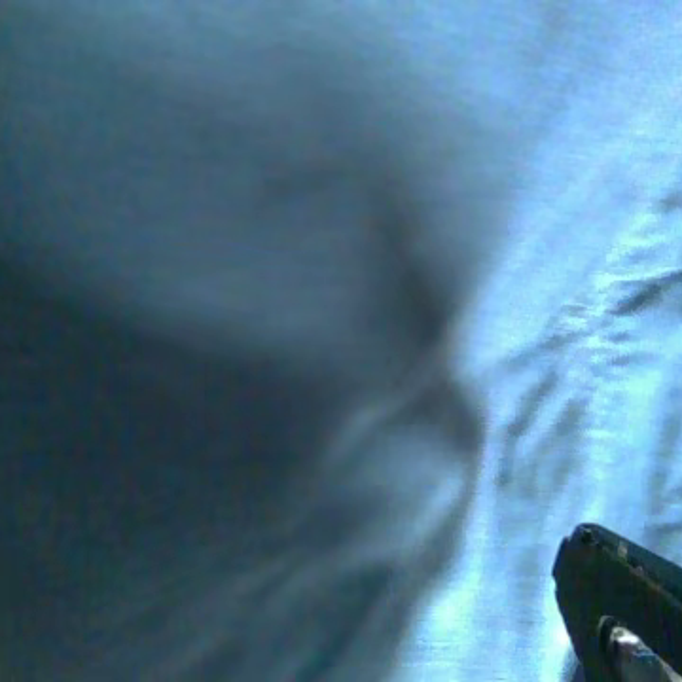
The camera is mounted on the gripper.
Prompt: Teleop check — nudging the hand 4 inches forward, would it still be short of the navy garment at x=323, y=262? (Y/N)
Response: N

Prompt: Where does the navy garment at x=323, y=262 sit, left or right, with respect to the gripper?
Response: right

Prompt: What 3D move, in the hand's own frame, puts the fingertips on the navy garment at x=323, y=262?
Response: 0.5 inches to the right, 1.2 inches up and 2.0 inches forward

